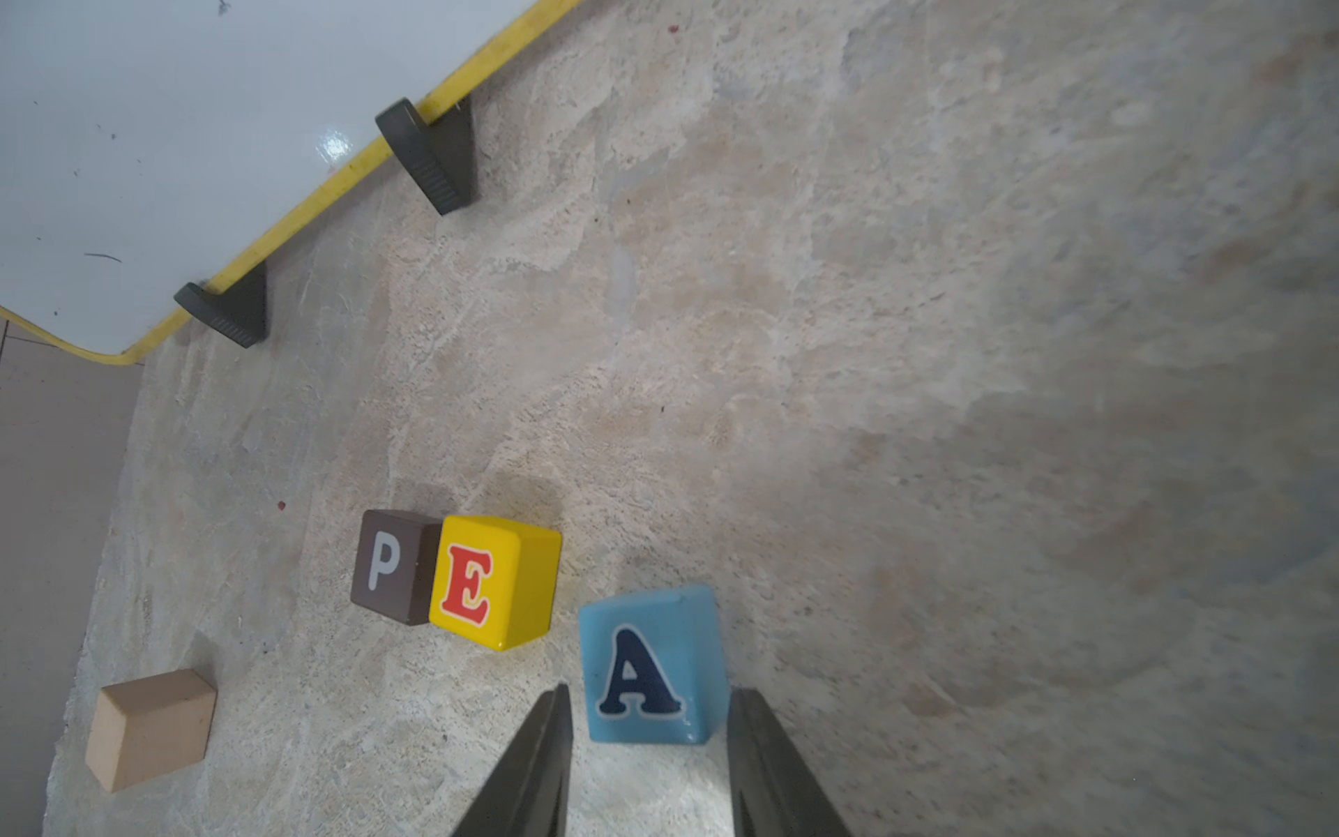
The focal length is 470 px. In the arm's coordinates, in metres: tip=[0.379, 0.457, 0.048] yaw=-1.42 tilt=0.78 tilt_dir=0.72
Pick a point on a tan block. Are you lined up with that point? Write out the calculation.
Tan block: pixel (152, 724)
Where the gripper would land if lowered straight down: (659, 707)
Offset right in the image ≈ -0.247 m
Offset up in the image ≈ -0.045 m
Image right, in the arm's axes = (cos(yaw), sin(yaw)) = (cos(-1.42), sin(-1.42)) = (0.150, -0.989)
Image up, in the arm's axes = (-sin(yaw), cos(yaw)) = (0.989, 0.150)
Move = offset right · image right + offset up · image up = -0.247 · (0.150, -0.989) + (-0.045) · (0.989, 0.150) = (-0.082, 0.238) m
New position = tip + move = (0.379, 0.457) + (-0.082, 0.238) = (0.297, 0.695) m
Length of the move = √((-0.082)² + 0.238²) = 0.252 m
Lined up (within 0.02 m)? 0.252 ≥ 0.02, so no
